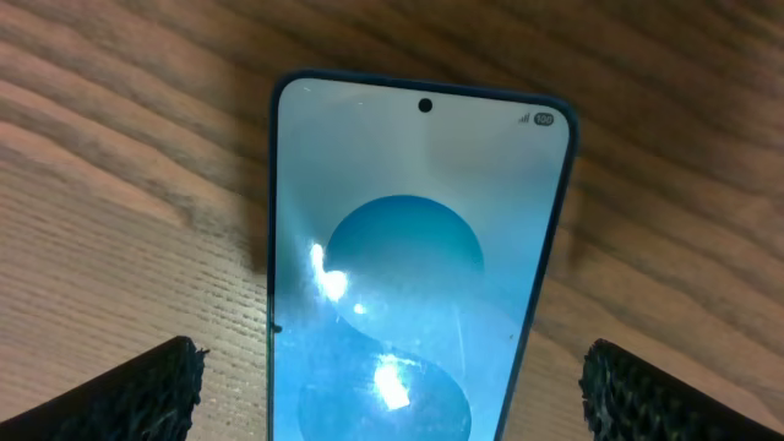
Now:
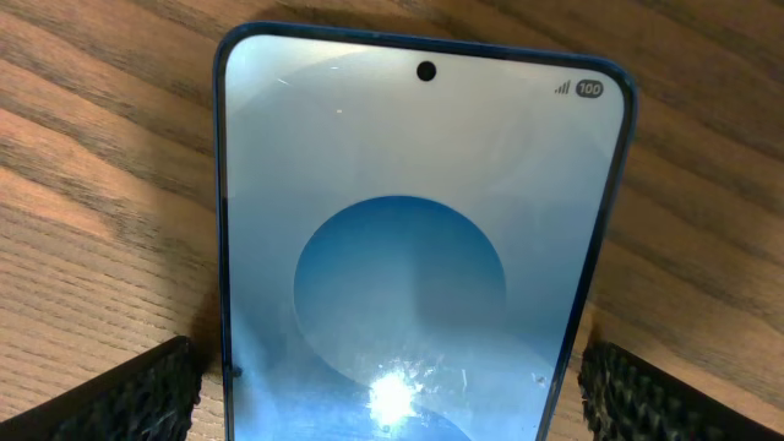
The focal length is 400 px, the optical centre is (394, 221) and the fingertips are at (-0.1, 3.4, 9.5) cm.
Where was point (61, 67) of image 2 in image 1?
[153, 97]
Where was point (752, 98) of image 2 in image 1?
[669, 125]
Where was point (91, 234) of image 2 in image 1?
[166, 222]
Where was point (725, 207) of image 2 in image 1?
[651, 206]
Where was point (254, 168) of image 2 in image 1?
[296, 174]
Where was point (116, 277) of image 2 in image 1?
[184, 256]
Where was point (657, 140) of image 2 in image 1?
[599, 155]
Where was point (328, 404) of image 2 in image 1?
[348, 355]
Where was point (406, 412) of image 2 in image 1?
[408, 361]
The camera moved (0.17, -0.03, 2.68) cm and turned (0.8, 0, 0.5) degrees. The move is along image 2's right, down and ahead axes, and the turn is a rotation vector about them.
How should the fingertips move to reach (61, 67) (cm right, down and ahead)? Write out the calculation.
In image 1: (153, 97)
Lens distortion: small
Corrected for the turn = (153, 97) rotated by (-0.8, 0, -0.5) degrees = (153, 105)
Disparity in x = 153 - 61 = 92 px
Pixels from centre = 153 - 394 = -241 px
Depth = (focal length × move right - pixels from centre × move ahead) / disparity = (400 × 0.17 - (-241) × 2.68) / 92 = (68 - (-645.88)) / 92 = 713.88 / 92 = 7.8 cm
Right of the camera = (x - centre x) × depth / focal length = (61 - 394) × 7.8 / 400 = -6.5 cm
Down from the camera = (y - centre y) × depth / focal length = (67 - 221) × 7.8 / 400 = -3.0 cm
Offset = (right, down, depth) - fingertips = (-6.5, -3.0, 7.8) - (-0.1, 3.4, 9.5) = (-6.4, -6.4, -1.7) cm
Between the fingers? no
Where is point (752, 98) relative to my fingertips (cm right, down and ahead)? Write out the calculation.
In image 1: (669, 125)
Lens distortion: small
Corrected for the turn = (669, 125) rotated by (-0.8, 0, -0.5) degrees = (667, 129)
Disparity in x = 667 - 752 = -85 px
Pixels from centre = 667 - 394 = 273 px
Depth = (focal length × move right - pixels from centre × move ahead) / disparity = (400 × 0.17 - 273 × 2.68) / (-85) = (68 - 731.64) / (-85) = -663.64 / (-85) = 7.8 cm
Right of the camera = (x - centre x) × depth / focal length = (752 - 394) × 7.8 / 400 = 7.0 cm
Down from the camera = (y - centre y) × depth / focal length = (98 - 221) × 7.8 / 400 = -2.4 cm
Offset = (right, down, depth) - fingertips = (7.0, -2.4, 7.8) - (-0.1, 3.4, 9.5) = (7.1, -5.8, -1.7) cm
Between the fingers? no
